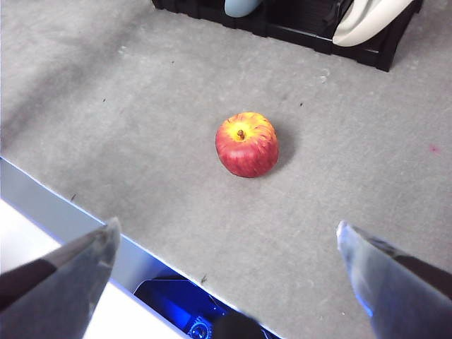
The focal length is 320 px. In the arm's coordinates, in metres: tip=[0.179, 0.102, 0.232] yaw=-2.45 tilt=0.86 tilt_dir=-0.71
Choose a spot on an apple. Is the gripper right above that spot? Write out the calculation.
Apple: pixel (247, 144)
Going straight down, the gripper lands at: (270, 292)
Gap right in the image ~ -0.013 m
Gap up in the image ~ 0.139 m
Image right, in the arm's axes = (cos(yaw), sin(yaw)) = (cos(-2.45), sin(-2.45)) = (-0.770, -0.638)
Image up, in the arm's axes = (-sin(yaw), cos(yaw)) = (0.638, -0.770)
Move = gap right * image right + gap up * image up = -0.013 * (-0.770, -0.638) + 0.139 * (0.638, -0.770) = (0.099, -0.099) m
Target = tip + move = (0.179, 0.102) + (0.099, -0.099) = (0.278, 0.003) m
Distance to move = sqrt(0.099**2 + (-0.099)**2) = 0.140 m
Lined up (within 0.02 m)? 0.140 >= 0.02, so no
